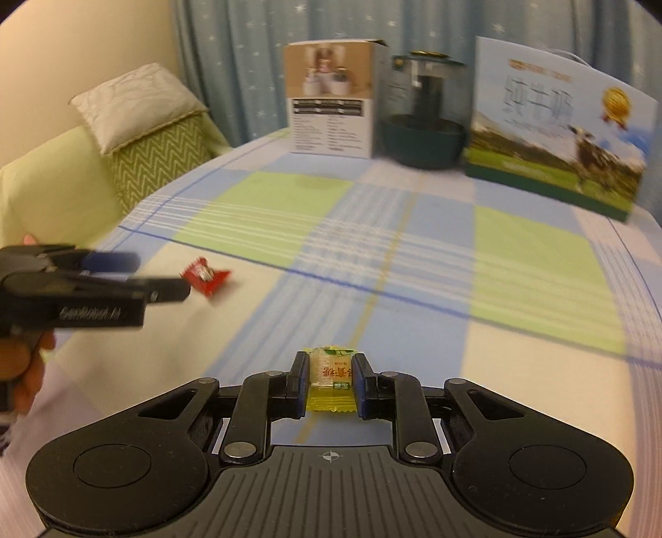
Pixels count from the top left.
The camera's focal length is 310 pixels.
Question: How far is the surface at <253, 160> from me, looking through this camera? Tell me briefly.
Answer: The camera is separated from the surface at <253, 160> by 17.9 in.

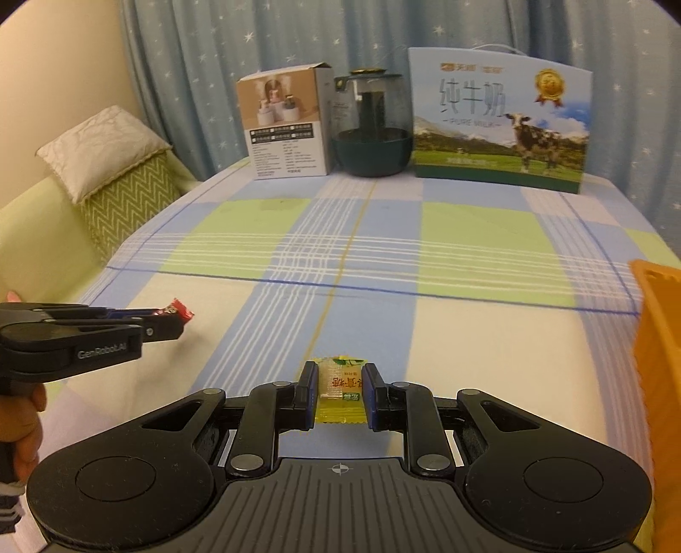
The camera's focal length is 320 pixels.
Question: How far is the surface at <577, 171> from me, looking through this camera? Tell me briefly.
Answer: The camera is separated from the surface at <577, 171> by 14.1 in.

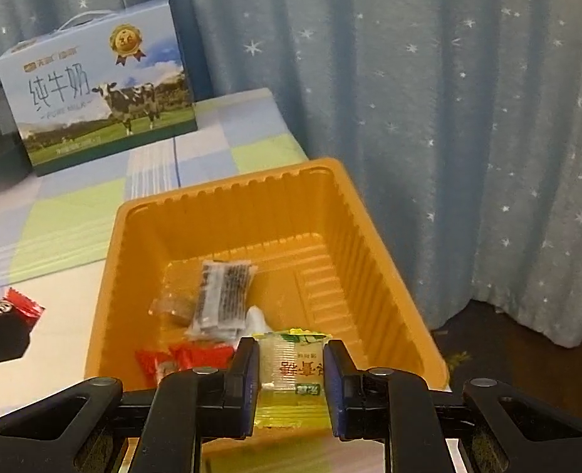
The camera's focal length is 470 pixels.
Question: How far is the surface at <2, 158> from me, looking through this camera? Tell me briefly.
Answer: The camera is separated from the surface at <2, 158> by 24.7 in.

